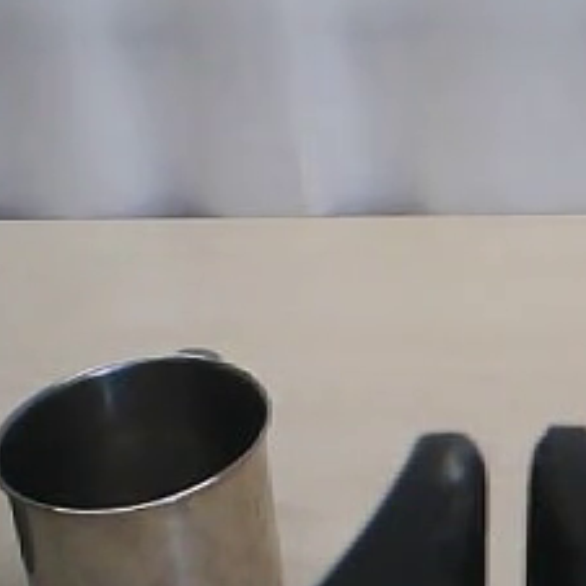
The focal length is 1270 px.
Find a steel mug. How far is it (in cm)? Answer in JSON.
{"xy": [133, 465], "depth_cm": 44.8}
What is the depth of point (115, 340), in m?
0.627
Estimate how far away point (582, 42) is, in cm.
69.9
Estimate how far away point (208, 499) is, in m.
0.376
